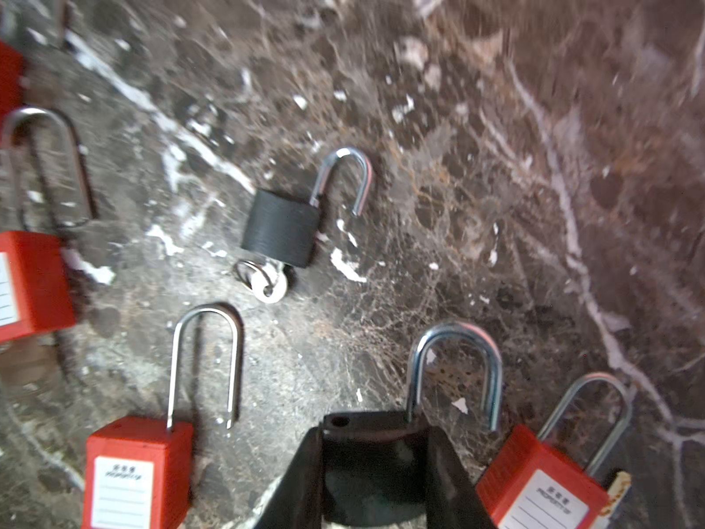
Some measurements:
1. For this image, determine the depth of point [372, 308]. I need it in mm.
148 mm.
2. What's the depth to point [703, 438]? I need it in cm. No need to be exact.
13 cm.
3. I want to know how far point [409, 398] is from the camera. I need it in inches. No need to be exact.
4 in.
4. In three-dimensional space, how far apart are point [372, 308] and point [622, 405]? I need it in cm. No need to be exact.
13 cm.
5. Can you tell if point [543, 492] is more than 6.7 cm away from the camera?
Yep.
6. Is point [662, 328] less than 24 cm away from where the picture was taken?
Yep.
